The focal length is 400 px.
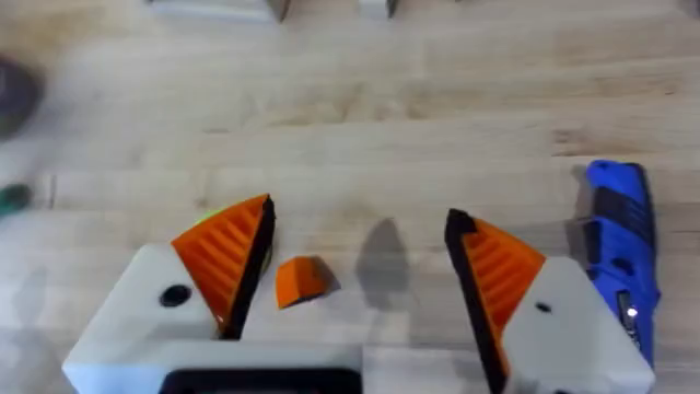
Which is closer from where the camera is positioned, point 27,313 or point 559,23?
point 559,23

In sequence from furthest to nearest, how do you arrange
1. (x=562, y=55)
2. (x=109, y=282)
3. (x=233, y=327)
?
(x=109, y=282) → (x=562, y=55) → (x=233, y=327)

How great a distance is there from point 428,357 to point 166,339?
0.286 metres

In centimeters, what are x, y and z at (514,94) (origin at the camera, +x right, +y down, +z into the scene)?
(15.9, -9.6, 39.7)

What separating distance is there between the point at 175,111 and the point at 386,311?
33.1cm

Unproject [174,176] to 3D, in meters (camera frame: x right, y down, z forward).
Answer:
(-0.205, -0.016, 0.454)

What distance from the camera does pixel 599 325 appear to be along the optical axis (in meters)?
0.147

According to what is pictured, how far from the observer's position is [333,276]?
39.8 centimetres

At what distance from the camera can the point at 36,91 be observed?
1.697ft

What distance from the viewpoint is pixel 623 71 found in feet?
1.251

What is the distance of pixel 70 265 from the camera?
45.9 centimetres

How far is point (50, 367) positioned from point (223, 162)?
29.5 centimetres

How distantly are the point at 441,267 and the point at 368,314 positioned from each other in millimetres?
84

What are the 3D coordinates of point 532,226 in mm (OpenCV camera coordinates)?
(164, 32, 371)

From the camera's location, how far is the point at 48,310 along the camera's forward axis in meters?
0.454

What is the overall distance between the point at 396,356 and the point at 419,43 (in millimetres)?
318

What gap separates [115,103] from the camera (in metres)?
0.490

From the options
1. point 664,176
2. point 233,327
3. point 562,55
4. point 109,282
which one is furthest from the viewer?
point 109,282

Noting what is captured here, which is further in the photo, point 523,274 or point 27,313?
point 27,313

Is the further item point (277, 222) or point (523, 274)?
point (277, 222)

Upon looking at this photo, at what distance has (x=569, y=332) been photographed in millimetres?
145

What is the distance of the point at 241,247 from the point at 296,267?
18.0 centimetres

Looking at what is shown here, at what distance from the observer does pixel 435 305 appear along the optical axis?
37.5 cm
